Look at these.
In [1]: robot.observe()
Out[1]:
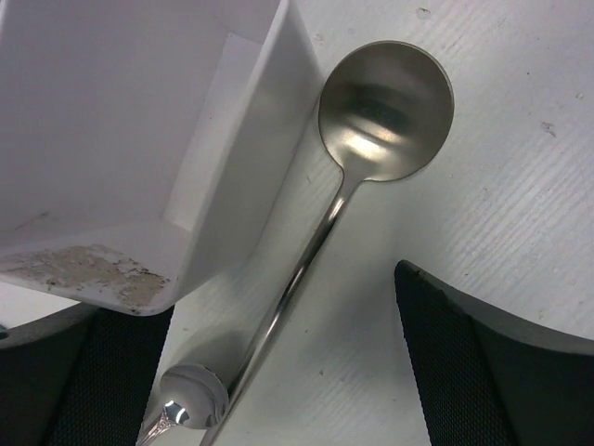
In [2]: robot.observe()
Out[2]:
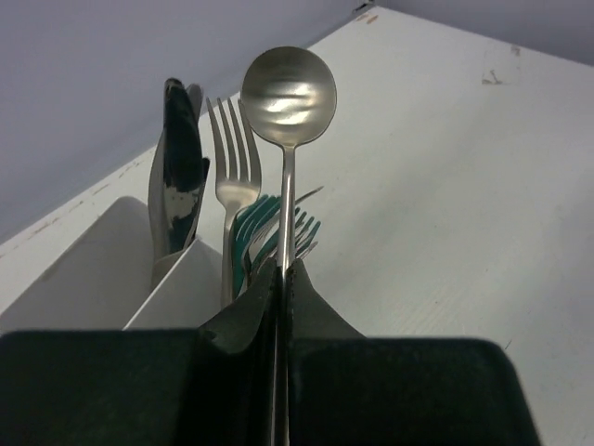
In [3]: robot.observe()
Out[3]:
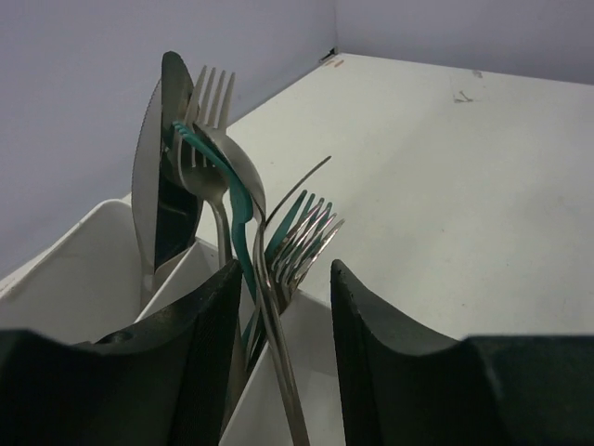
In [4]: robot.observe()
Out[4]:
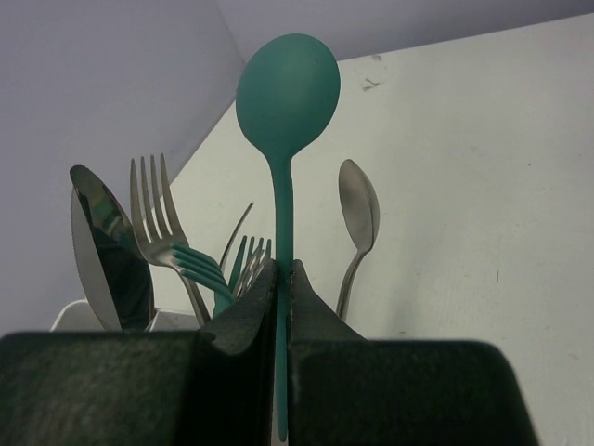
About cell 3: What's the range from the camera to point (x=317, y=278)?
11.8 inches

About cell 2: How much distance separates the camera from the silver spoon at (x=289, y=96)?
5.4 inches

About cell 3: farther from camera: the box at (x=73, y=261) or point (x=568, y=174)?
Point (x=568, y=174)

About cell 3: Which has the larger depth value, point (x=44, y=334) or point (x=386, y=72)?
Point (x=386, y=72)

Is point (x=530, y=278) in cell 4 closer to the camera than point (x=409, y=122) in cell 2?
Yes

